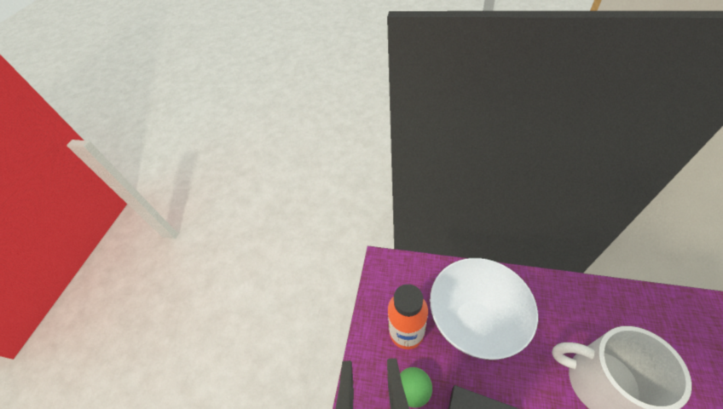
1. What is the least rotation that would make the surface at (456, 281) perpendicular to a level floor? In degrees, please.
37°
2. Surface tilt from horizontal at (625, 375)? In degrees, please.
0°
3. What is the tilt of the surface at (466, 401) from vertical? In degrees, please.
90°
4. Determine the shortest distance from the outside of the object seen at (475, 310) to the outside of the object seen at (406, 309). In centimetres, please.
0.7 cm
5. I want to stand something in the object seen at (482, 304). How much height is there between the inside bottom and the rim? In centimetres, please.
5.1 cm
